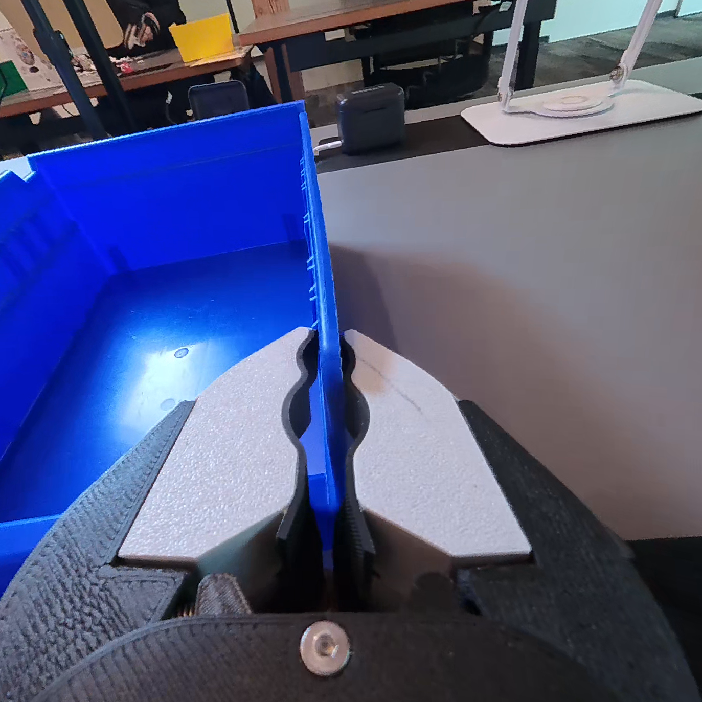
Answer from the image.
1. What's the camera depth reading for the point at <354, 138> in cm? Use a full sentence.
From the lens, the point at <354, 138> is about 49.6 cm away.
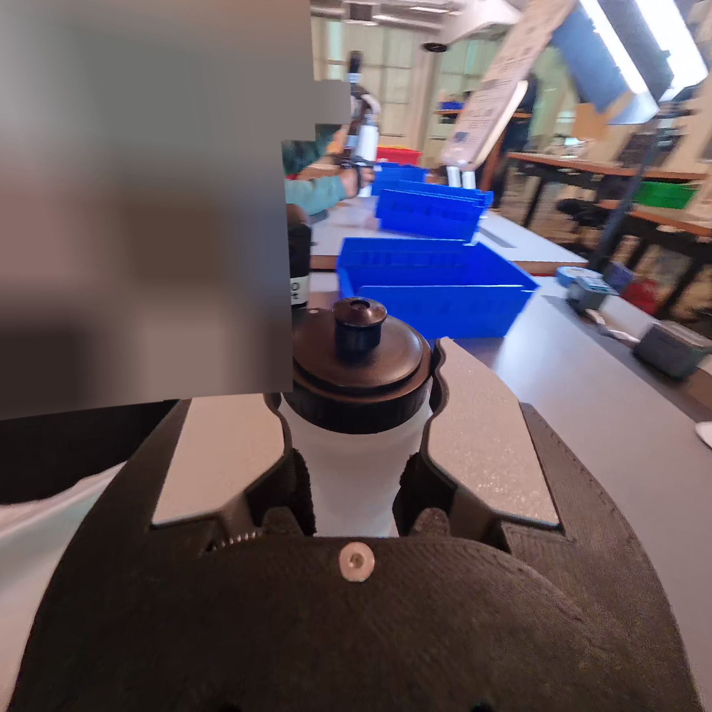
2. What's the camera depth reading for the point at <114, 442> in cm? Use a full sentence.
From the lens, the point at <114, 442> is about 16.9 cm away.
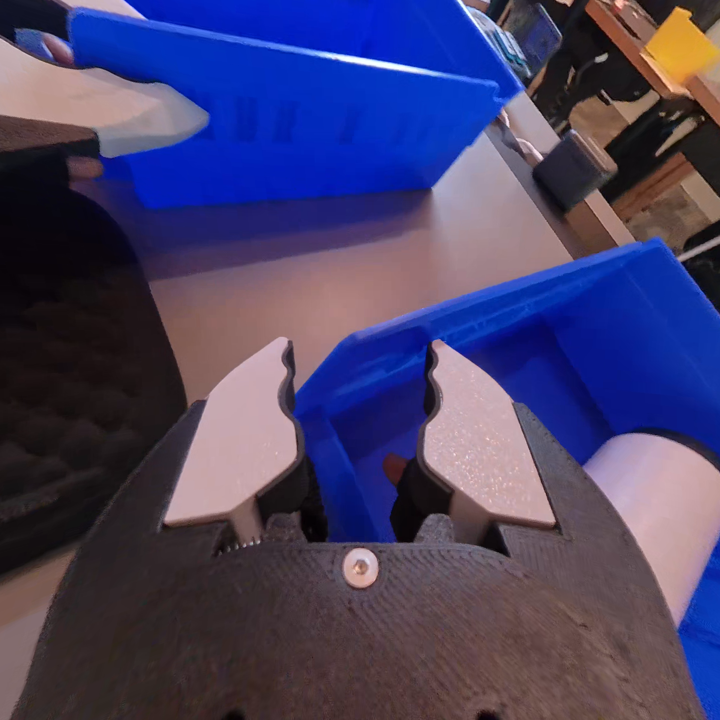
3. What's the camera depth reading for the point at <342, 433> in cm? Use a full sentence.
From the lens, the point at <342, 433> is about 18.8 cm away.
